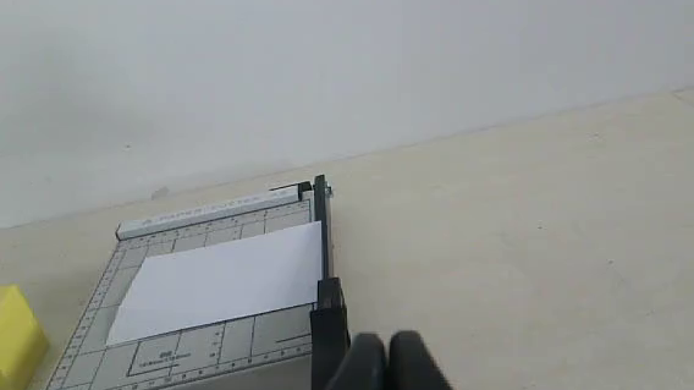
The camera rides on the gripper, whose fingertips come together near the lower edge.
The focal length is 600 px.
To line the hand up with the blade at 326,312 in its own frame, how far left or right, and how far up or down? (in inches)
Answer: 1.3in to the left and 4.1in down
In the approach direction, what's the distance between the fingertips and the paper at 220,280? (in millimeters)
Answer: roughly 305mm
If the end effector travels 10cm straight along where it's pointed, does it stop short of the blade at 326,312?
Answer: yes
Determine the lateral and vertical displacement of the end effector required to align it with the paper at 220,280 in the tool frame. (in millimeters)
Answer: 122mm to the left and 133mm down
